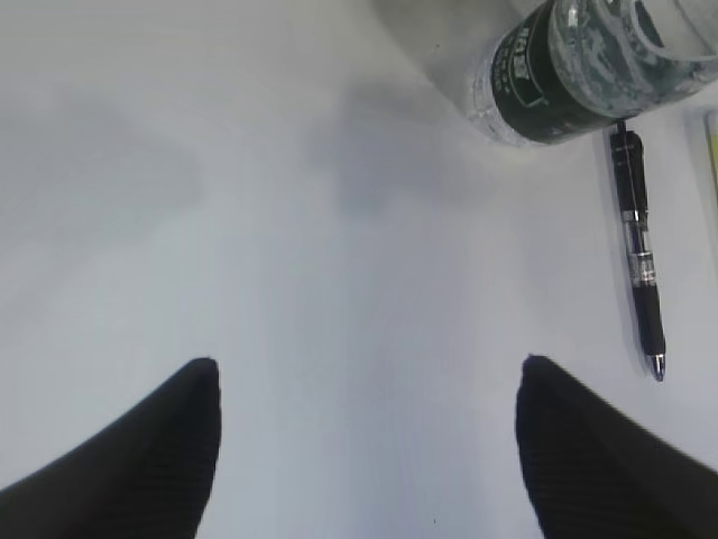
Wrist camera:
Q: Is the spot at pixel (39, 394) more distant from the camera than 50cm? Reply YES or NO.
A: NO
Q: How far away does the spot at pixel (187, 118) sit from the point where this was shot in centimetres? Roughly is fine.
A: Around 26cm
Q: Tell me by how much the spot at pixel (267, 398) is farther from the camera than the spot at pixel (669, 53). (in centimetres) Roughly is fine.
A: Around 11cm
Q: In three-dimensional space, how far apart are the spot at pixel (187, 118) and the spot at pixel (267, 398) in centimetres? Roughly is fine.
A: Around 14cm
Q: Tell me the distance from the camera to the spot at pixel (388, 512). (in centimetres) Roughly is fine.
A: Around 29cm
